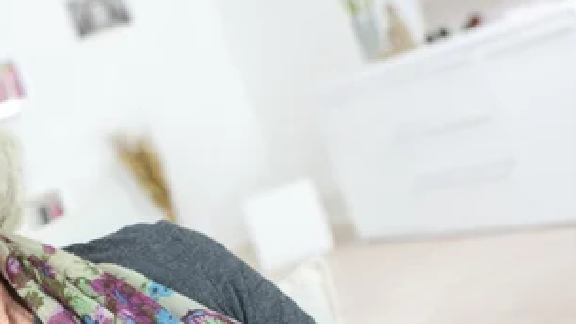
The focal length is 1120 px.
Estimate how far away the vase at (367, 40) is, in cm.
524.2
